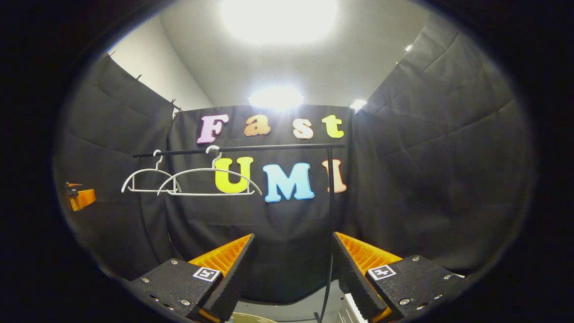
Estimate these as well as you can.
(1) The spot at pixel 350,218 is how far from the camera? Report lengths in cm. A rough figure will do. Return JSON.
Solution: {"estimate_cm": 106}
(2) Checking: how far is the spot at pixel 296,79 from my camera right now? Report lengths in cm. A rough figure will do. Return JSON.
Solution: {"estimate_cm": 227}
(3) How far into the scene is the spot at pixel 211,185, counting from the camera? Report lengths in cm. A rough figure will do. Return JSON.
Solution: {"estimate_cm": 108}
